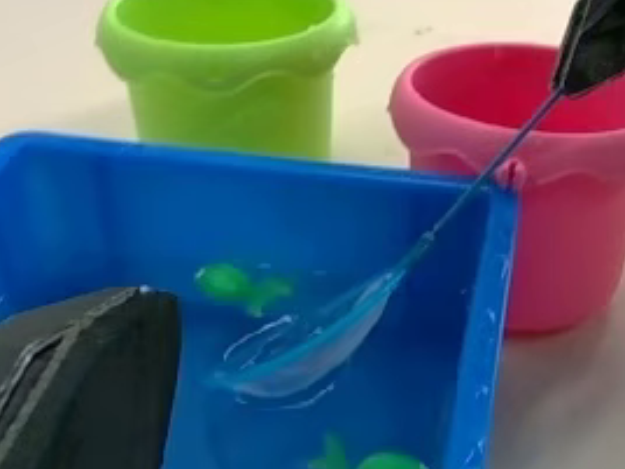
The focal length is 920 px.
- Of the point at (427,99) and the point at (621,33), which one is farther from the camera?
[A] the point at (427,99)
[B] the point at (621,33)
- [A]
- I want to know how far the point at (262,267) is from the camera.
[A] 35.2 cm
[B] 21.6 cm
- [A]
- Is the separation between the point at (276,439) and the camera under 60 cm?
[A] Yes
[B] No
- [A]
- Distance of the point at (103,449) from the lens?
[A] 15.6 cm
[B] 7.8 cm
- [B]
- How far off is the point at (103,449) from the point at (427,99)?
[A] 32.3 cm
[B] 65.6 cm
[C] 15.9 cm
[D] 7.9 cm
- [A]
